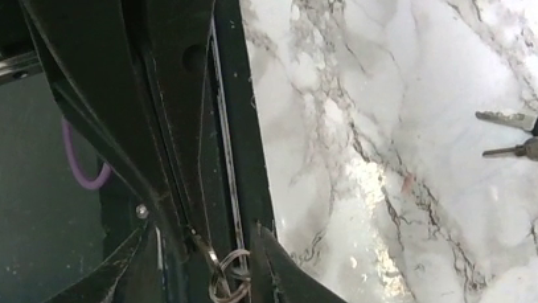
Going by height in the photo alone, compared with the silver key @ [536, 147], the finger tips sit lower.
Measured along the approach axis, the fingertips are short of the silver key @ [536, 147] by 10.0 centimeters.
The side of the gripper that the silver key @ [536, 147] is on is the right.
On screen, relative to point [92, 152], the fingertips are lower.
